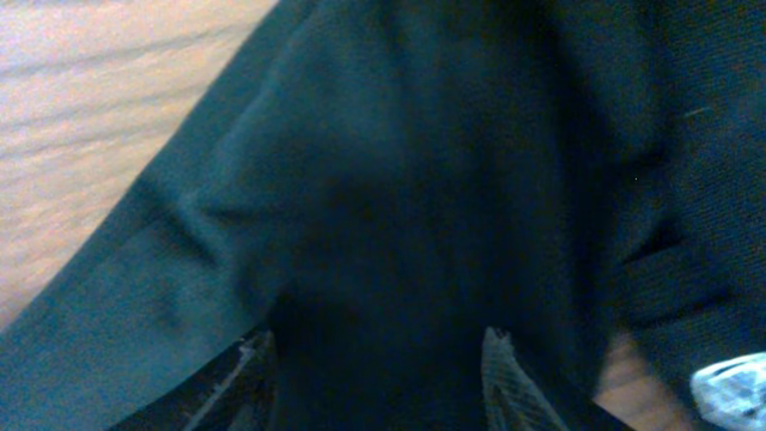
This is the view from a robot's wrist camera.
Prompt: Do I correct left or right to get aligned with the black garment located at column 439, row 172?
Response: Right

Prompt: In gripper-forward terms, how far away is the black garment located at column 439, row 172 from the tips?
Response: 3.2 cm

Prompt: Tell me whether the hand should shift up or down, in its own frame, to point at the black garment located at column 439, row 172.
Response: Up

